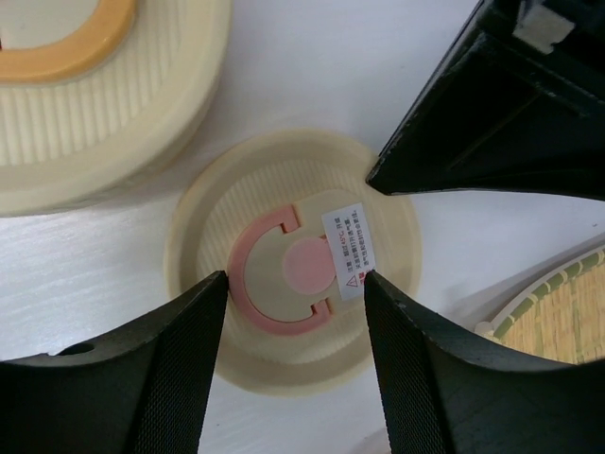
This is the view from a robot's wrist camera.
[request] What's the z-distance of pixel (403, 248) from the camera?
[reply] 18 centimetres
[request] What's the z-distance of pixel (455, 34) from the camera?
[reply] 19 centimetres
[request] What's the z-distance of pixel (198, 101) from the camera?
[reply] 10 centimetres
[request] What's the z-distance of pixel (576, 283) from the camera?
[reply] 23 centimetres
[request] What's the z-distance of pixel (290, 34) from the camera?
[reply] 16 centimetres
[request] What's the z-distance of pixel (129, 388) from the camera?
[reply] 6 centimetres
